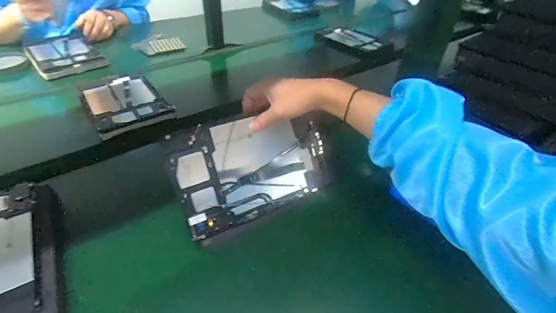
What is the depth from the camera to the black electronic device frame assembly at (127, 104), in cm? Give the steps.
Edges: (97, 132), (174, 106)
Physical size across the line of sight: about 18.6 cm
Apparent size = sqrt((174 - 97)^2 + (132 - 106)^2) = 81 px
Focal length: about 310 px
Distance = focal length * physical size / apparent size = 310 * 18.6 / 81 = 71.2 cm
